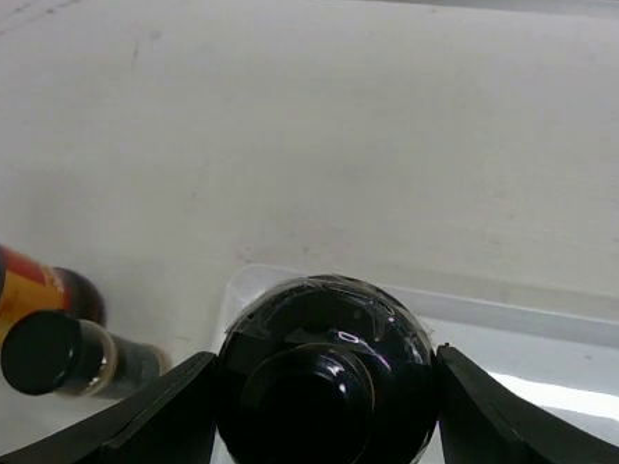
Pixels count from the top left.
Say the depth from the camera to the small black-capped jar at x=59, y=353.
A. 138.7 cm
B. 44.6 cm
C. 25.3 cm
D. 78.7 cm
C
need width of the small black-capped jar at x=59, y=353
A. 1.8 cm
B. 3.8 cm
B
